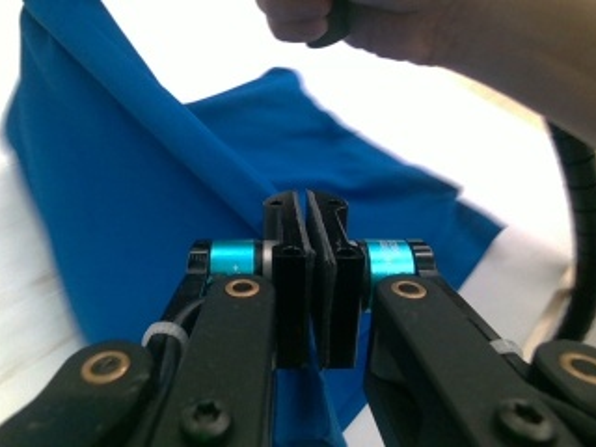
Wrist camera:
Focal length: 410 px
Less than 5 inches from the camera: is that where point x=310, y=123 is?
nope
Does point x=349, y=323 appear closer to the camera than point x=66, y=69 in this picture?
yep
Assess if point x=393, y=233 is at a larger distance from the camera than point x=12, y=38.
nope
